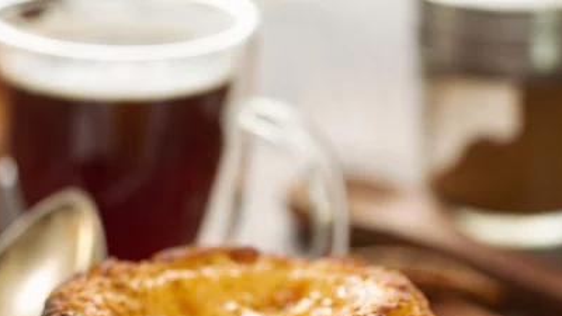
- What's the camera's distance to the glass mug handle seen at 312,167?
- 48.4 cm.
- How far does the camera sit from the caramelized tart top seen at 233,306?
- 35.0 cm.
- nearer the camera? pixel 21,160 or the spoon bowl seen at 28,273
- The spoon bowl seen at 28,273.
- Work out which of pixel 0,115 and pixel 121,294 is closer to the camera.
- Pixel 121,294.
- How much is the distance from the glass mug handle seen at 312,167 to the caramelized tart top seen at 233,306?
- 14.0 cm.
